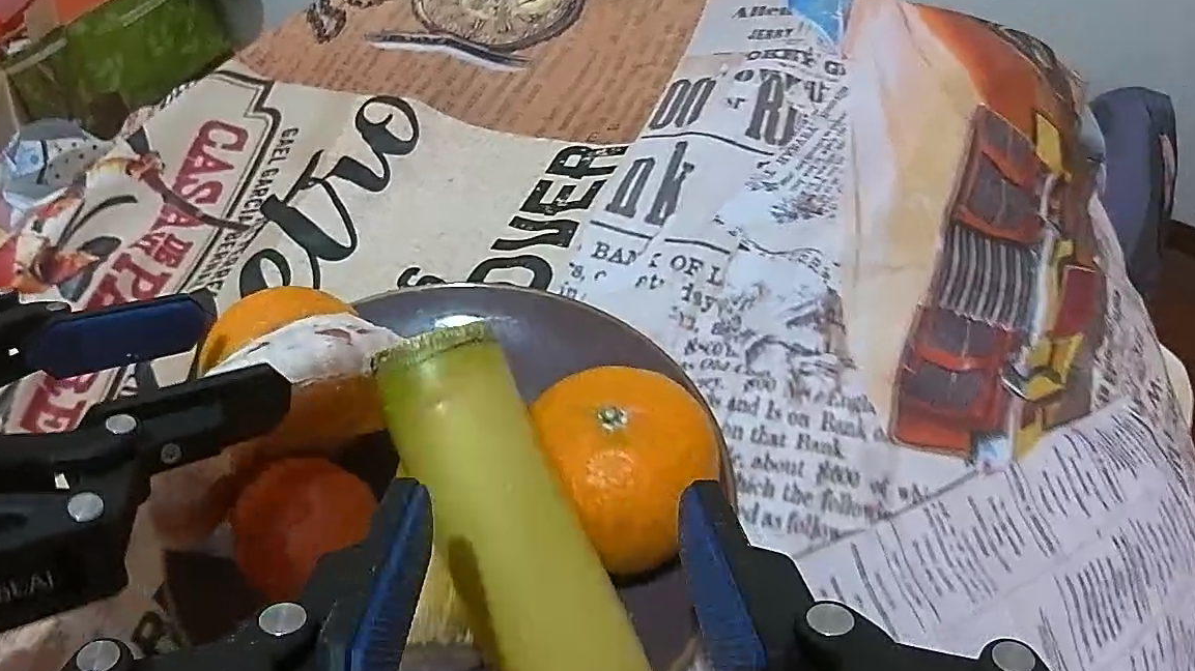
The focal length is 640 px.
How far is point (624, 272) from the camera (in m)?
0.29
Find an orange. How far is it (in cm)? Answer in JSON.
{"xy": [632, 465], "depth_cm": 17.0}
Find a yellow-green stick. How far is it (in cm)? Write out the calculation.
Location: (508, 517)
Endpoints: (448, 568), (574, 508)
Size in pixels = sqrt((574 - 448)**2 + (568 - 508)**2) = 140 px
Physical size ~ 3.4 cm
Depth = focal length * physical size / size in pixels = 640 * 3.4 / 140 = 15.5 cm
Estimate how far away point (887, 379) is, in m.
0.23
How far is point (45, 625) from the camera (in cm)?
18.0
